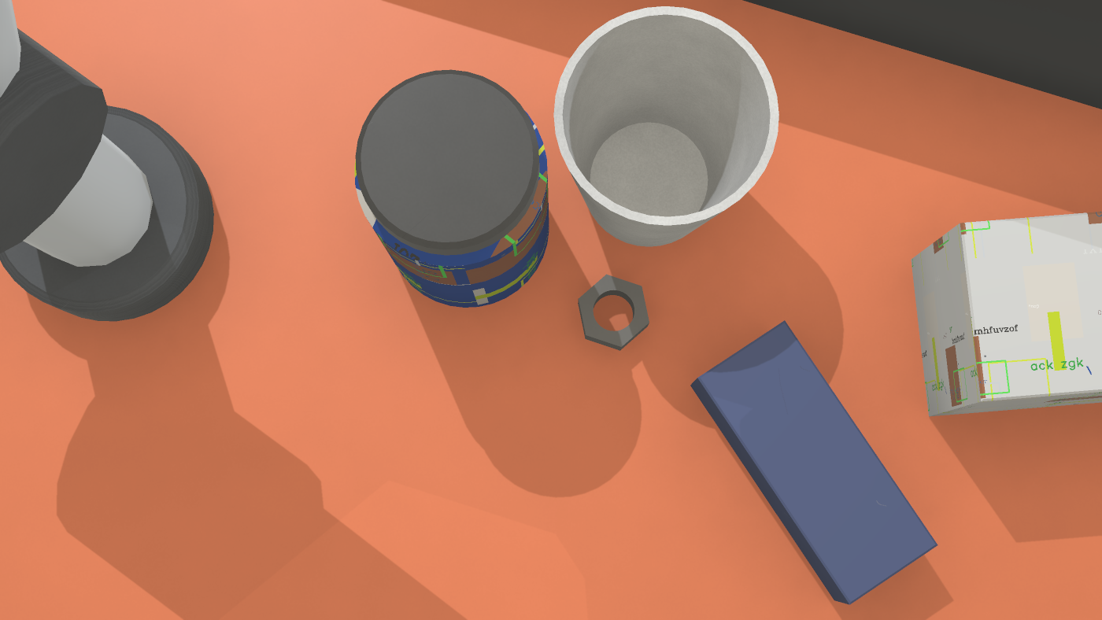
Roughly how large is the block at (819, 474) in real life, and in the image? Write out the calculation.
Real size ≈ 10.1 cm
Opposite edges: (737, 351), (889, 577)
Size in pixels = √((889 - 737)² + (577 - 351)²) = 272 px
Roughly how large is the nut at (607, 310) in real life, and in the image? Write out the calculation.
Real size ≈ 2.9 cm
Opposite edges: (578, 300), (648, 324)
Size in pixels = √((648 - 578)² + (324 - 300)²) = 74 px
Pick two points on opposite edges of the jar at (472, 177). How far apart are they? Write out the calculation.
Real size ≈ 6.4 cm
Opposite edges: (379, 236), (539, 136)
Size in pixels = √((539 - 379)² + (236 - 136)²) = 189 px
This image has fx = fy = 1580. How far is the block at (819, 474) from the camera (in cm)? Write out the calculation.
Depth = focal length · real size / size in pixels = 1580 · 10.1 / 272 = 58.7 cm
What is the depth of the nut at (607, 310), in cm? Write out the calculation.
Depth = focal length · real size / size in pixels = 1580 · 2.9 / 74 = 61.9 cm
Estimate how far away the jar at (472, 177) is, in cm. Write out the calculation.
Depth = focal length · real size / size in pixels = 1580 · 6.4 / 189 = 53.5 cm
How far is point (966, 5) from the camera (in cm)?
58.6
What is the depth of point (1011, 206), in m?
0.64
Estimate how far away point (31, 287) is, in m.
0.60
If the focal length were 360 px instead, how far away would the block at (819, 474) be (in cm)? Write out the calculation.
Depth = focal length · real size / size in pixels = 360 · 10.1 / 272 = 13.4 cm
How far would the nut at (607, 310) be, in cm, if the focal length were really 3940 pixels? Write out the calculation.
Depth = focal length · real size / size in pixels = 3940 · 2.9 / 74 = 154.4 cm
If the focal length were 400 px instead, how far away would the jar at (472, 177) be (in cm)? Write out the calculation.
Depth = focal length · real size / size in pixels = 400 · 6.4 / 189 = 13.5 cm
